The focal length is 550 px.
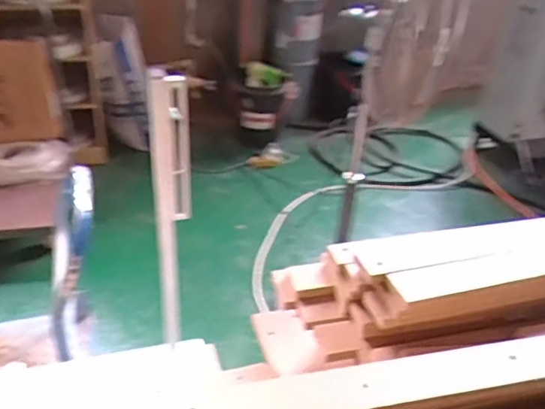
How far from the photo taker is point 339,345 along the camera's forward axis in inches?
32.96

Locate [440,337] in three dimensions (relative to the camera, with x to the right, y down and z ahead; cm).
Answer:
(24.8, 19.7, 81.7)

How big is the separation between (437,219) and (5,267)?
2.032m

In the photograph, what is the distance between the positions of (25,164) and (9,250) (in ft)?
1.407

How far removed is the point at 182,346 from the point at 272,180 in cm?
148.5

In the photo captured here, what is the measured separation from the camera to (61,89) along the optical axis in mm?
2528

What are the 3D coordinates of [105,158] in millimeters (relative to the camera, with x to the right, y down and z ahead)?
(-813, -225, 2694)

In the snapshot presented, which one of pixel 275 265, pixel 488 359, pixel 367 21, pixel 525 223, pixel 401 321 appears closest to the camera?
pixel 488 359

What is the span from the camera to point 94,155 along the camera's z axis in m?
2.667

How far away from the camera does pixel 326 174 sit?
104.37 inches

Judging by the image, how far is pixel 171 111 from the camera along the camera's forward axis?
1.232m

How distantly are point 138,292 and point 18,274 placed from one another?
1.770ft

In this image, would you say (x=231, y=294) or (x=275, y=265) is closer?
(x=231, y=294)

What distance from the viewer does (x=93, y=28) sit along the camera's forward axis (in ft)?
8.168

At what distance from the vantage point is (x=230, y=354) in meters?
2.041

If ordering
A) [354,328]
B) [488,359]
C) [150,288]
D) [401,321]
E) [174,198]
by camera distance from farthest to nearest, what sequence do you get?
[150,288] > [174,198] > [354,328] > [401,321] > [488,359]

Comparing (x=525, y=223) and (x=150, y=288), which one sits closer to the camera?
(x=525, y=223)

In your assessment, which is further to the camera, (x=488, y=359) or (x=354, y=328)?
(x=354, y=328)

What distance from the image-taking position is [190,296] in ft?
6.930

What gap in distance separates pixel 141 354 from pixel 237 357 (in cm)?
58.1

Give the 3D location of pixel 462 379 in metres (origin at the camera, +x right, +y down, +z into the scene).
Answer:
(0.225, 0.207, 0.654)

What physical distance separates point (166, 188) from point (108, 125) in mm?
1596

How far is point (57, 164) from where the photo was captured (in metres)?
2.447
